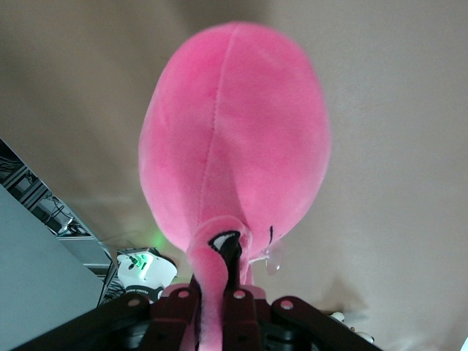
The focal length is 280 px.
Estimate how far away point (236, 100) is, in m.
0.18
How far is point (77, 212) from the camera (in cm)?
89.9
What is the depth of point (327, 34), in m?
0.42
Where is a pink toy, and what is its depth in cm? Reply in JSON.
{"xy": [235, 140], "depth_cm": 17.8}
